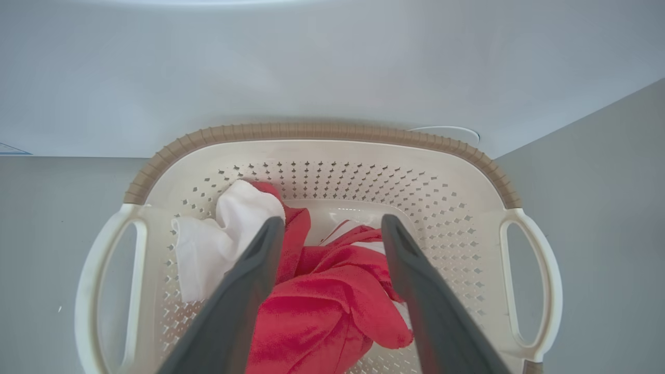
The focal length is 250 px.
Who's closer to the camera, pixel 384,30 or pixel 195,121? Pixel 384,30
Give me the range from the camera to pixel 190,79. 17.6 cm
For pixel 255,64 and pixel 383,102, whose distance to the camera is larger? Pixel 383,102
